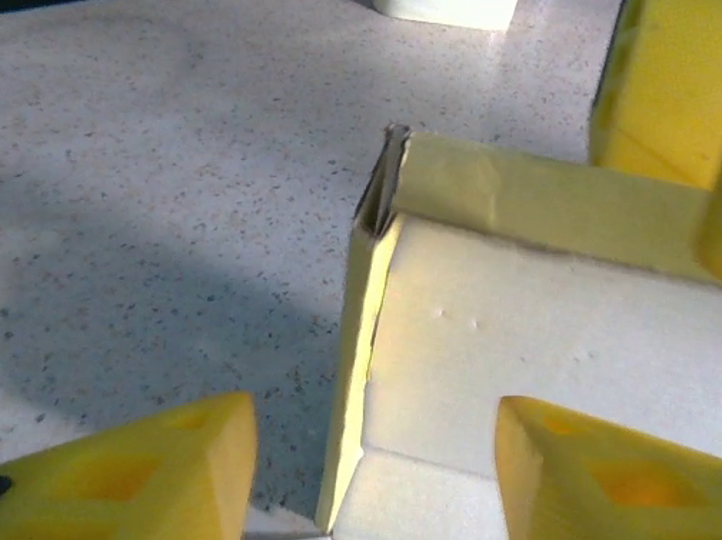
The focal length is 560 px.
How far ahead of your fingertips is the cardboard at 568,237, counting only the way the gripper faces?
1.5 cm.
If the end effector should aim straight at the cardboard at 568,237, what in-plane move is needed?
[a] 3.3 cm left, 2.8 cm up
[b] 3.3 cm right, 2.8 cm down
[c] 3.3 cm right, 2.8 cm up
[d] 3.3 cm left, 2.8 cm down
c
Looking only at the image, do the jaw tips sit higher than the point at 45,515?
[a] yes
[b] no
a
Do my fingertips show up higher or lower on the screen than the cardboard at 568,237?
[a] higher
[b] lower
b
